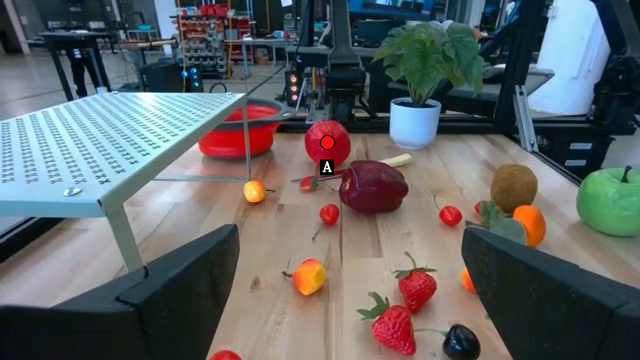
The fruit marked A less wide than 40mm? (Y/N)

N

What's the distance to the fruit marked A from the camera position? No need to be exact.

approx. 533mm

